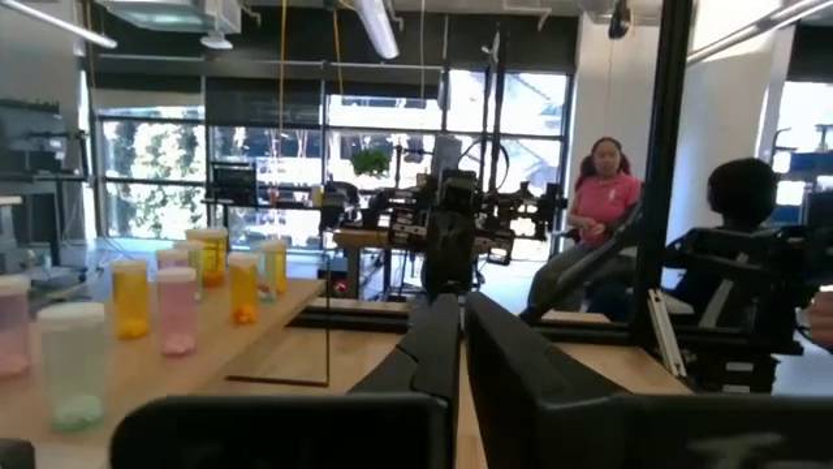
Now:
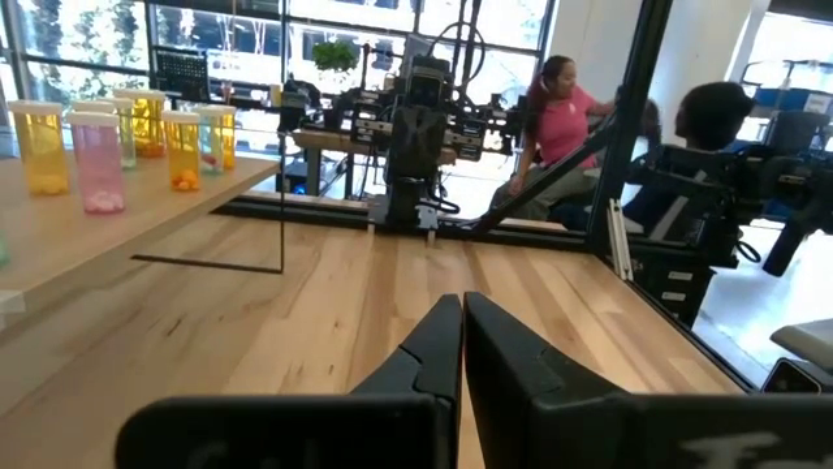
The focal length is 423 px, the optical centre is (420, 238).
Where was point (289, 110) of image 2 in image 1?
[329, 208]
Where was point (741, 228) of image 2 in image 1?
[798, 311]
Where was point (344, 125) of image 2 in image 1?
[381, 222]
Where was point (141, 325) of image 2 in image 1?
hidden
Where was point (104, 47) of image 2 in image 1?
[169, 163]
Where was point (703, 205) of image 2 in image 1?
[751, 289]
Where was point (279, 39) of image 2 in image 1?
[319, 144]
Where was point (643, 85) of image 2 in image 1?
[667, 179]
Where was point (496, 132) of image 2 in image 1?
[528, 219]
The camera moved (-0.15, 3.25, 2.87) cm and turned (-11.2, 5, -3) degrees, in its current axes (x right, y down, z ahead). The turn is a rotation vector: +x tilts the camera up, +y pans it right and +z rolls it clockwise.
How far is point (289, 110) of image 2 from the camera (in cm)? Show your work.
Same point in image 1: (329, 208)
Lens distortion: small
Without the rotation = (329, 208) rotated by (11.2, -5, 3) degrees = (289, 115)
Disparity in y = 115 − 110 = 5 px, too small to triangulate
Estimated depth ≈ 353.4 cm
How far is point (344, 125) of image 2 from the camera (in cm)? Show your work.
Same point in image 1: (381, 222)
Lens distortion: small
Without the rotation = (381, 222) rotated by (11.2, -5, 3) degrees = (345, 134)
Disparity in y = 134 − 125 = 9 px, too small to triangulate
Estimated depth ≈ 210.9 cm
